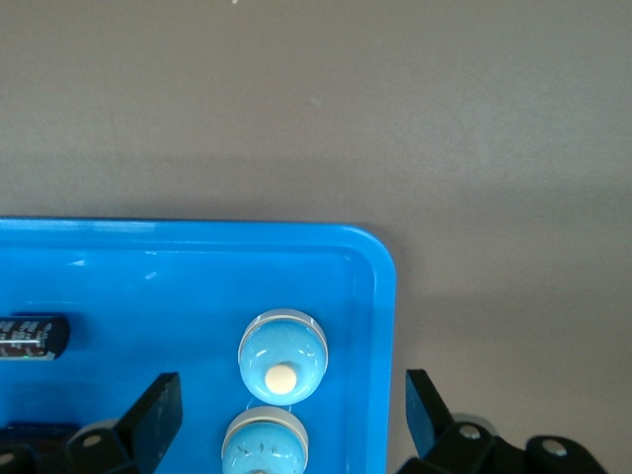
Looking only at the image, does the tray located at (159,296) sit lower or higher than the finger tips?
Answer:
Higher
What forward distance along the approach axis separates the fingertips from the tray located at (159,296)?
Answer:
Roughly 11.1 centimetres
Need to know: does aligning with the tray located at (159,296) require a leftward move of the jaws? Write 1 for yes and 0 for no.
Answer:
1
